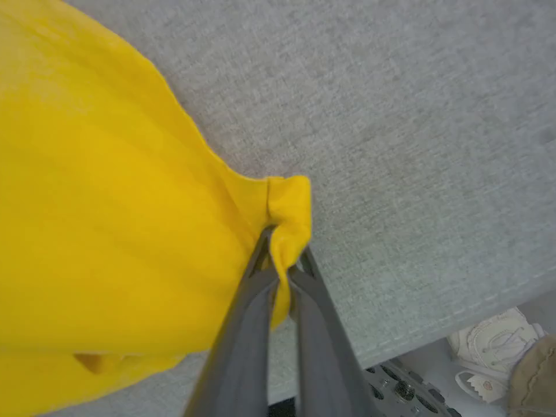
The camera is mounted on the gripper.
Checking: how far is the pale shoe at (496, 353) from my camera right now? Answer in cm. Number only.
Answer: 35.0
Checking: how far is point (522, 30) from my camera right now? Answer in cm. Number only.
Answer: 8.9
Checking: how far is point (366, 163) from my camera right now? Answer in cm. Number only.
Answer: 9.5
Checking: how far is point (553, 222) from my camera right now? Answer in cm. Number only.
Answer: 9.7
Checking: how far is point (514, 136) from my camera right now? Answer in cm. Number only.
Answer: 9.3
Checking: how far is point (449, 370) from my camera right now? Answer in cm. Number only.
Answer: 40.8
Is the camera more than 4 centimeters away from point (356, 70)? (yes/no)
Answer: Yes.
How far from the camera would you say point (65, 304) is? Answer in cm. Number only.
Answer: 9.7
